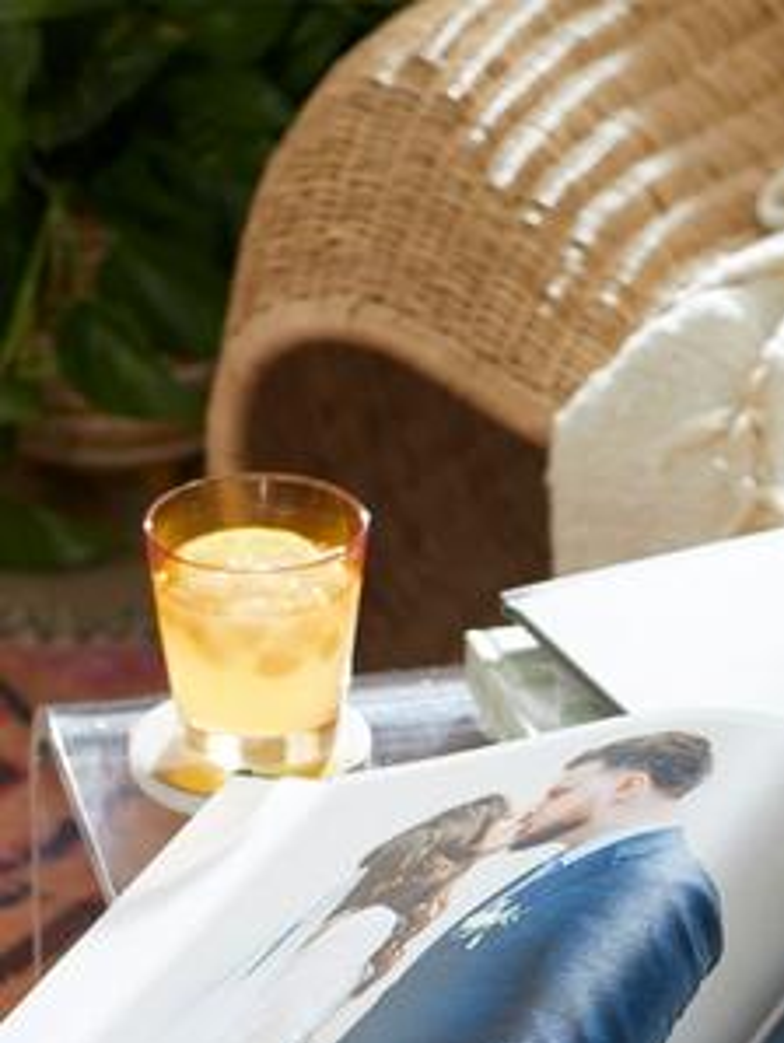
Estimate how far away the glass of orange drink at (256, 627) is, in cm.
172.9
